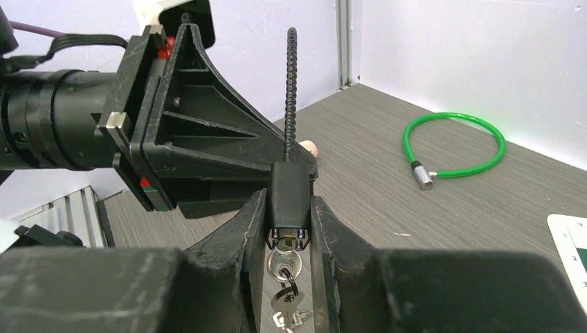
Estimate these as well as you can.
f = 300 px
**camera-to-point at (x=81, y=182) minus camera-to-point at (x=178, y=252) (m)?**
0.590 m.

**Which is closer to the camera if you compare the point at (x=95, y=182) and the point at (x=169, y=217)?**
The point at (x=169, y=217).

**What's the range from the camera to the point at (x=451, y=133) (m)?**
0.627 m.

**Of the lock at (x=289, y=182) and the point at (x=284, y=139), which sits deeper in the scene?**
The point at (x=284, y=139).

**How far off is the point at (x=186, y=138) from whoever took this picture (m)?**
0.149 m.

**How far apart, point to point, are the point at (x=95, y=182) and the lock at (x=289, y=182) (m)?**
0.678 m.

